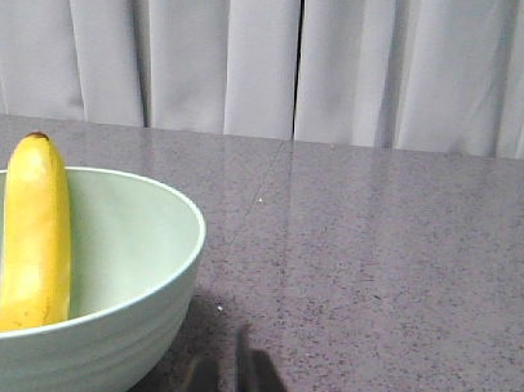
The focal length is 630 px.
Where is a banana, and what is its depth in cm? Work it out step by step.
Location: (34, 297)
Edges: (4, 230), (70, 235)
Apparent size = √((70 − 4)² + (235 − 230)²) = 66 px
Actual size ≈ 3.9 cm
Distance = focal length × actual size ÷ apparent size = 630 × 3.9 ÷ 66 = 37.2 cm
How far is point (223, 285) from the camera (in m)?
0.485
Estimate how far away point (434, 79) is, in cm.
73.0
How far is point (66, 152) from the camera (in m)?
0.749
